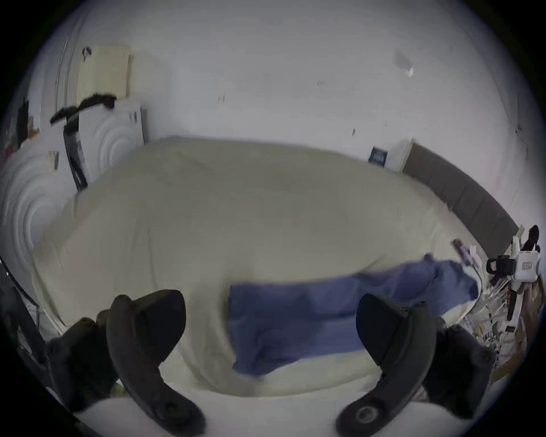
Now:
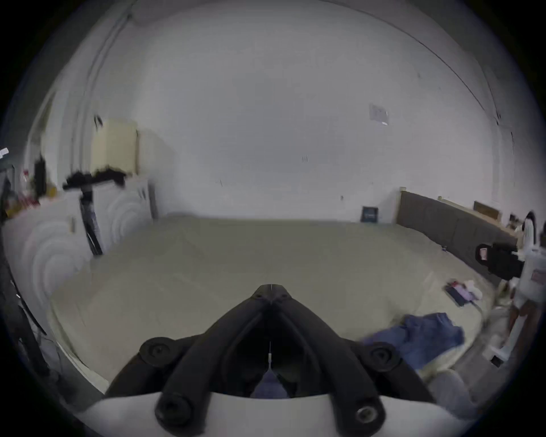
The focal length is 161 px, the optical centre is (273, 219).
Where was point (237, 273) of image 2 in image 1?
[249, 182]
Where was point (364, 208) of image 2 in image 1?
[374, 149]
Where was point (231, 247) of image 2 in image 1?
[238, 159]
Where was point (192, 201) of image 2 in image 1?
[188, 121]
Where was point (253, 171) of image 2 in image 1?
[262, 89]
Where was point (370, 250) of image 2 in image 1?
[384, 185]
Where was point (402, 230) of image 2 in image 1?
[410, 180]
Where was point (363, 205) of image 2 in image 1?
[374, 146]
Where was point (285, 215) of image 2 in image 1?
[292, 140]
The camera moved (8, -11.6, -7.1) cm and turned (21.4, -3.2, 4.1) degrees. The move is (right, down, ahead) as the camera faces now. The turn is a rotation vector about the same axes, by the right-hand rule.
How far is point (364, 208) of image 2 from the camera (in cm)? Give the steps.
Same point in image 1: (374, 149)
Lens distortion: too large to triangulate
Depth ≈ 123.5 cm
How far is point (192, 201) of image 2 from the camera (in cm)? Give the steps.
Same point in image 1: (188, 121)
Lens distortion: too large to triangulate
Depth ≈ 118.8 cm
